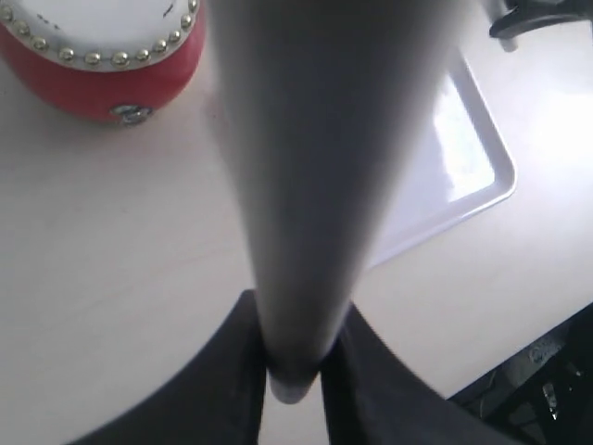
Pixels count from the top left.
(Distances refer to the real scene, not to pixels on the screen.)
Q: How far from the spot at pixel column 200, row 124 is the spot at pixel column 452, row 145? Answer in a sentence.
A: The 3D distance between the spot at pixel column 452, row 145 and the spot at pixel column 200, row 124 comes to 24.5 cm.
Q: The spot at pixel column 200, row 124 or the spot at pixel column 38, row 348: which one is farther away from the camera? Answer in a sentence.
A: Depth comparison of the spot at pixel column 200, row 124 and the spot at pixel column 38, row 348: the farther is the spot at pixel column 200, row 124.
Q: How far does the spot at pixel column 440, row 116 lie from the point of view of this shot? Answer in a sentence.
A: The scene depth at the spot at pixel column 440, row 116 is 45.3 cm.
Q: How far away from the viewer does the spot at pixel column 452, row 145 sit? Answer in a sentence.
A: Looking through the camera, the spot at pixel column 452, row 145 is about 45.1 cm away.
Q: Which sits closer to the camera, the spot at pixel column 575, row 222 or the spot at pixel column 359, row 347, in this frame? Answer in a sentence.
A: Measured from the camera, the closer of the spot at pixel column 575, row 222 and the spot at pixel column 359, row 347 is the spot at pixel column 359, row 347.
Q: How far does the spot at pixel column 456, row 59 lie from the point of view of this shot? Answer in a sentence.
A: The scene depth at the spot at pixel column 456, row 59 is 47.0 cm.
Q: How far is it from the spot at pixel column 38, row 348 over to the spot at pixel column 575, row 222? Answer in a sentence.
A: The real-world distance between the spot at pixel column 38, row 348 and the spot at pixel column 575, row 222 is approximately 50.2 cm.
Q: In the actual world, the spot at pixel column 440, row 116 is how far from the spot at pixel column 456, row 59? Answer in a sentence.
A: The distance of the spot at pixel column 440, row 116 from the spot at pixel column 456, row 59 is about 6.7 cm.
